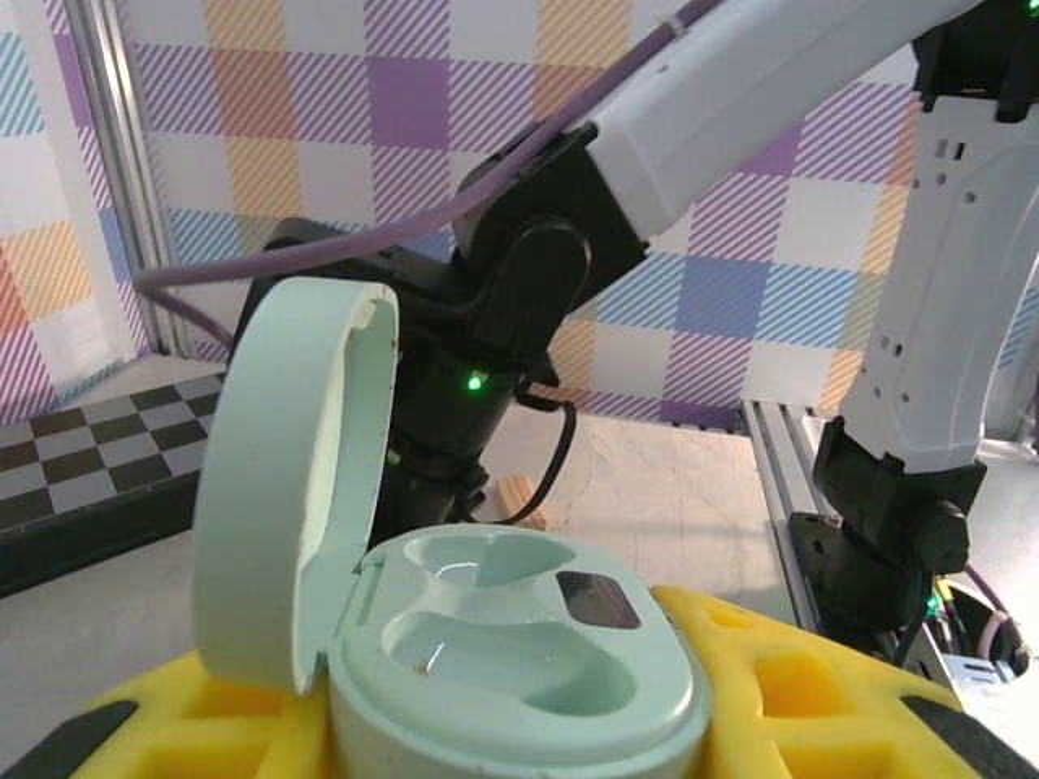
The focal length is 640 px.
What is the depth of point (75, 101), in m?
0.679
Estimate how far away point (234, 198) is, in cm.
75.2
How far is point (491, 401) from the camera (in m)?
0.282
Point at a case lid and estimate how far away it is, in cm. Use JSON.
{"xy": [301, 422], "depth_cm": 5.3}
